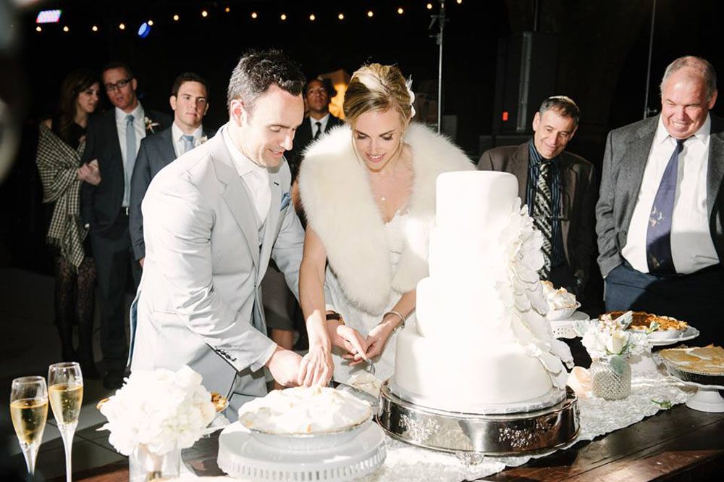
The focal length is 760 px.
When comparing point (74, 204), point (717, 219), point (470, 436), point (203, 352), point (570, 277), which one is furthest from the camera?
point (74, 204)

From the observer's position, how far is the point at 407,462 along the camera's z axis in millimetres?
1789

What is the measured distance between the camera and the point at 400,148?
110 inches

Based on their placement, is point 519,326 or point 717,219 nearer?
point 519,326

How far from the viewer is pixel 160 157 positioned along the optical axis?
4.68 metres

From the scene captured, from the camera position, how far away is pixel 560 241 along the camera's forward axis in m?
4.42

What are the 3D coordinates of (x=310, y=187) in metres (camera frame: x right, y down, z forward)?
(-0.18, -0.19, 2.71)

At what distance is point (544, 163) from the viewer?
445 centimetres

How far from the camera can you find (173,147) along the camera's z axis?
4.69 meters

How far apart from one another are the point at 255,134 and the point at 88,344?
11.5 feet

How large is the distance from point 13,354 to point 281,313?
2264 millimetres

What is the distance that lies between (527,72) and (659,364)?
14.4ft

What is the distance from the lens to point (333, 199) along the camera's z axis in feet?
8.79

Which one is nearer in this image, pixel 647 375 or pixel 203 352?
pixel 203 352

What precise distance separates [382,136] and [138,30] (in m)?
8.39

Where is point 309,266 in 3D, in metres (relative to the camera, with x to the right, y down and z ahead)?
(-0.18, 0.09, 2.64)

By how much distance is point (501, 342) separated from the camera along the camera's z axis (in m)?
1.83

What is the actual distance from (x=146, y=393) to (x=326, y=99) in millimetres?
5228

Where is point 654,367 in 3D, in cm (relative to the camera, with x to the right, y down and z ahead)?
(104, 45, 272)

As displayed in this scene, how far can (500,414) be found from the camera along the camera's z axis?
1749 millimetres

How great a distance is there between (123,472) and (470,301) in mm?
891

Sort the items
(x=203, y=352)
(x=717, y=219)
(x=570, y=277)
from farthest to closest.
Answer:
1. (x=570, y=277)
2. (x=717, y=219)
3. (x=203, y=352)
